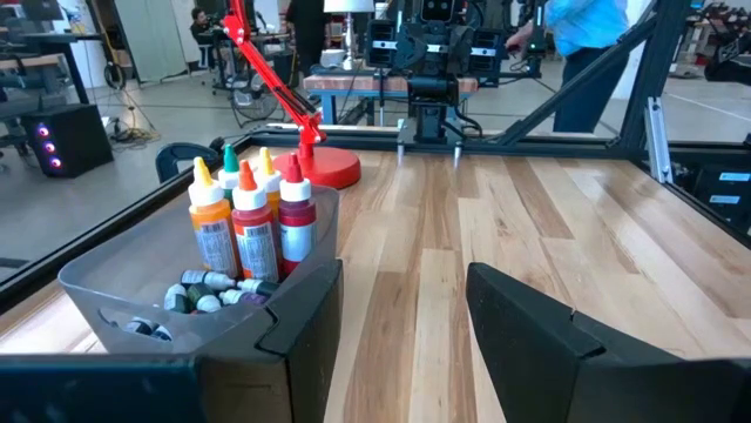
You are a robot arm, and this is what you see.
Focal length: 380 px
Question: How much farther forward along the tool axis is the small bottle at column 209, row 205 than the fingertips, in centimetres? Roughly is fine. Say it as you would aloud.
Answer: twenty-three centimetres

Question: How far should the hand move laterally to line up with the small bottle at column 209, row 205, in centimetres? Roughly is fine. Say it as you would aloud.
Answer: sixteen centimetres left

